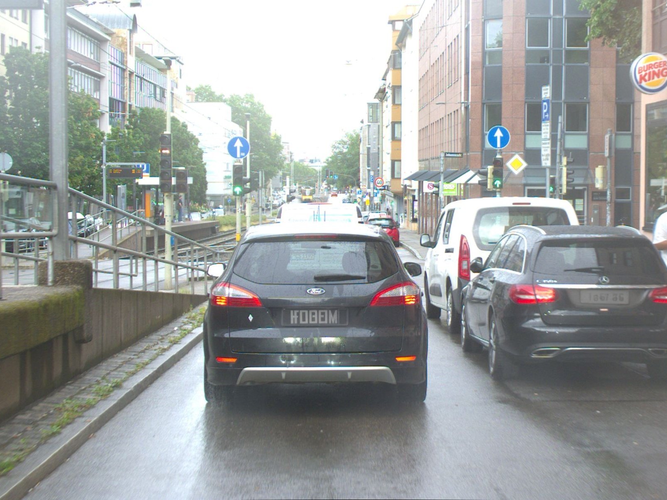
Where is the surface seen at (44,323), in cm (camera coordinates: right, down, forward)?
(-209, 52, 1037)

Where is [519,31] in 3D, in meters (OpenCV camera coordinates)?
(7.34, -8.57, 56.23)

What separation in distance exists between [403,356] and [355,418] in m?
0.60

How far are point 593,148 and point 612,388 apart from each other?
1759 inches

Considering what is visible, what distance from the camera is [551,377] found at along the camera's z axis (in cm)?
1259

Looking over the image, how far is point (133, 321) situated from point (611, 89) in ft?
143

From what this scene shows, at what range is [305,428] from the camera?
10.6 m

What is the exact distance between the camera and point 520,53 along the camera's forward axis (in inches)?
2214

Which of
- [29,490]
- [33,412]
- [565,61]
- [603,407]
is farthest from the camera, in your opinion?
[565,61]

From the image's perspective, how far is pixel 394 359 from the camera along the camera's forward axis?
10581 mm

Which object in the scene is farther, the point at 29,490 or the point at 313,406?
the point at 313,406

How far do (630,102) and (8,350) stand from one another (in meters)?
49.5

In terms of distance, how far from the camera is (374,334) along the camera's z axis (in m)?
10.7

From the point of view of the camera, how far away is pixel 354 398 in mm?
10519

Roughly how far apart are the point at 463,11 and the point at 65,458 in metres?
62.7

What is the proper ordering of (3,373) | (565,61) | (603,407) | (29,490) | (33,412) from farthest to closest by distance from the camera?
(565,61) > (603,407) > (33,412) > (3,373) > (29,490)

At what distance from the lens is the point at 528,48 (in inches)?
2208

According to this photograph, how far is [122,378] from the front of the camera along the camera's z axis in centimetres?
1280

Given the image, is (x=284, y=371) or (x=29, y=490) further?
(x=284, y=371)

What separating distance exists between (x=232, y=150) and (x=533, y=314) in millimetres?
25381

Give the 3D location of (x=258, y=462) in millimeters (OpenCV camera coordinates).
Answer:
(-480, 1343, 9114)

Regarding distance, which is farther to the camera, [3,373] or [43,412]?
[43,412]

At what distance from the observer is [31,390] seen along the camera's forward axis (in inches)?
409
